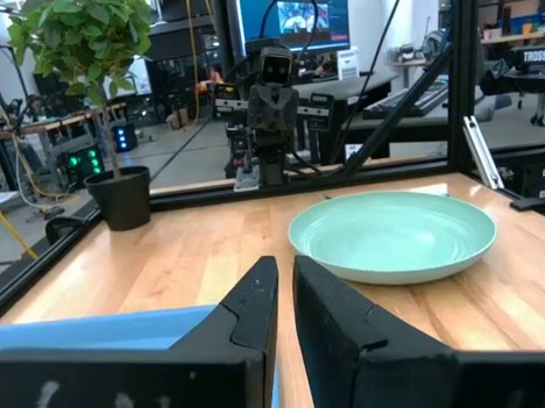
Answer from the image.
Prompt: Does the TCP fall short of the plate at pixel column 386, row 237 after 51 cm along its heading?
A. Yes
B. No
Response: B

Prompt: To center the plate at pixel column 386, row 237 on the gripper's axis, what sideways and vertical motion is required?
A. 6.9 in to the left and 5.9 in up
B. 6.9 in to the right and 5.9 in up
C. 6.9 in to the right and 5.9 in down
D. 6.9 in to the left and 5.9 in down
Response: C

